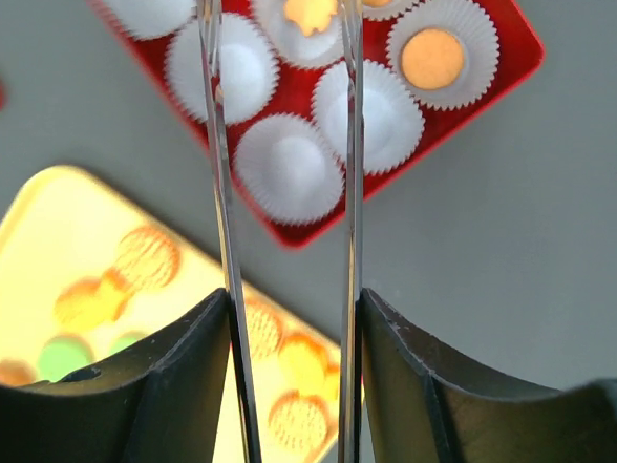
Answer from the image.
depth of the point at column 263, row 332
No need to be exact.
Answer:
The depth is 31 centimetres.
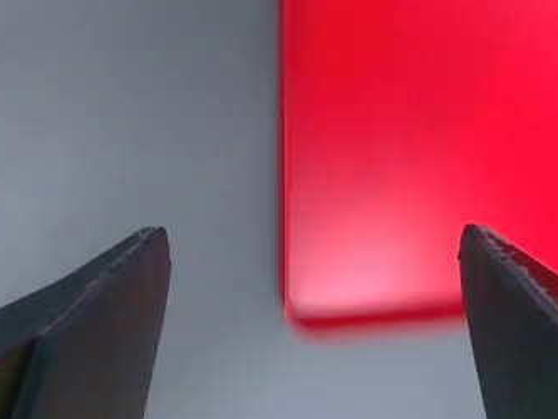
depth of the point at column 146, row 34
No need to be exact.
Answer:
The depth is 22 centimetres.
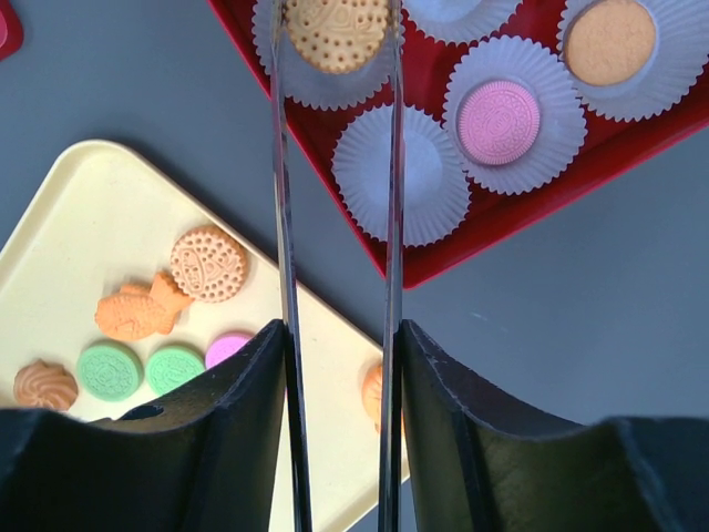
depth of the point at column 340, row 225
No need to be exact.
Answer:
The depth is 27 centimetres.
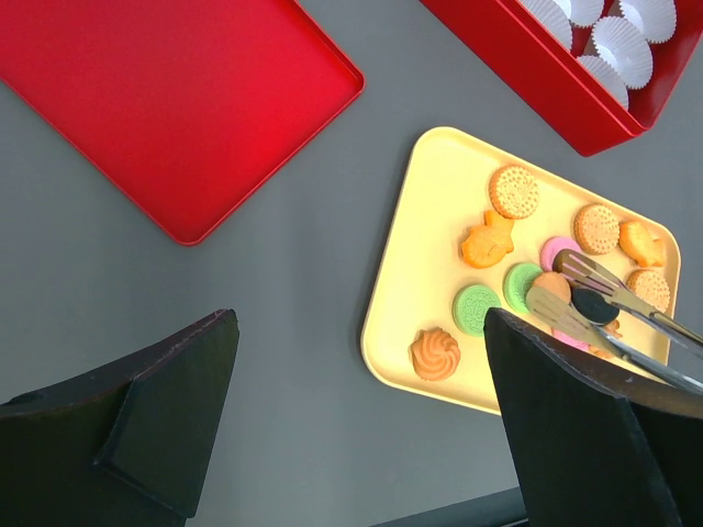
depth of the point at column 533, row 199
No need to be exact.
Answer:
The depth is 38 centimetres.
